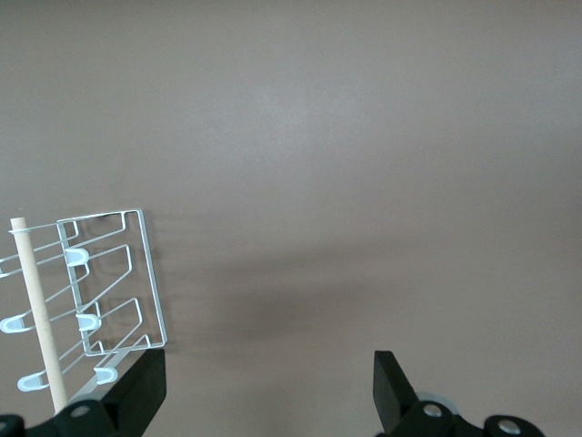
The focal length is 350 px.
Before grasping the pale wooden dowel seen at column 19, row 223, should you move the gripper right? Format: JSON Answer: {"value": false}
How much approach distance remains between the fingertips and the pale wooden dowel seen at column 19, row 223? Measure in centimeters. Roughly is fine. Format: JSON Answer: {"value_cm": 20}
